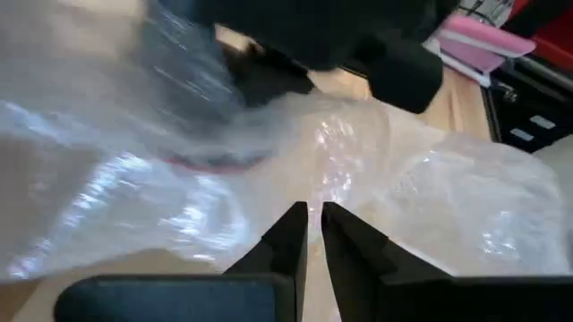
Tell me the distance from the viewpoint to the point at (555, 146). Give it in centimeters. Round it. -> 56 centimeters.
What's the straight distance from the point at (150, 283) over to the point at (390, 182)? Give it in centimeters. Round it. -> 28 centimeters.
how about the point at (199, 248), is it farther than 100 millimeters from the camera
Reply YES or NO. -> YES.
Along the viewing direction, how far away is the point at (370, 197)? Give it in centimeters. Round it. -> 28 centimeters.
